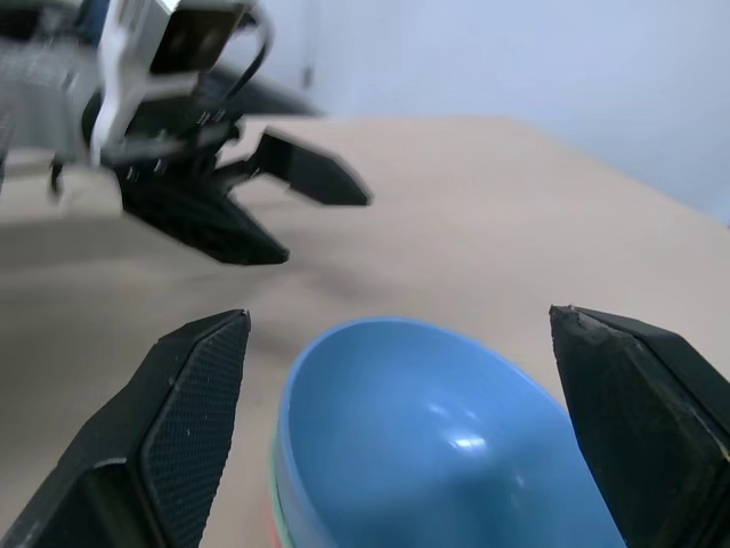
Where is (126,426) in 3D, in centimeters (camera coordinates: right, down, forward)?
(-3.1, 2.1, 6.0)

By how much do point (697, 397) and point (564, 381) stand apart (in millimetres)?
34

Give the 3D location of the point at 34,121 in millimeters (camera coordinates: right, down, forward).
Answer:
(-154, -72, 211)

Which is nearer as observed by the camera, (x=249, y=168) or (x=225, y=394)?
(x=225, y=394)

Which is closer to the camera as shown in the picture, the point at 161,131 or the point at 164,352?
the point at 164,352

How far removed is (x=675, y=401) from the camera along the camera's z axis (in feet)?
0.207

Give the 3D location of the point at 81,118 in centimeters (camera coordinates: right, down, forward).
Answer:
(-12.9, -7.3, 20.7)

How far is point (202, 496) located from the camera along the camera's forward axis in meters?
0.073

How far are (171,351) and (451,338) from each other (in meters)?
0.163

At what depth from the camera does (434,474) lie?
0.205m

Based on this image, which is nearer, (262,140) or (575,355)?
(575,355)

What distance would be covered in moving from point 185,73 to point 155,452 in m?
0.199

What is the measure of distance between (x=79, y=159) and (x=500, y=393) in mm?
233

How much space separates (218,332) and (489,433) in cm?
16.6

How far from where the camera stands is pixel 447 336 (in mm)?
218

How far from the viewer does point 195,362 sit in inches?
2.84

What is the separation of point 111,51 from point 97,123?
3.5cm

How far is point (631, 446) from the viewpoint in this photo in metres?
0.072

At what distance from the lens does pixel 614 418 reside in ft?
0.252

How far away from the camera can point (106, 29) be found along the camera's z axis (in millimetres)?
181

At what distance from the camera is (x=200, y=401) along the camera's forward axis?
73 mm
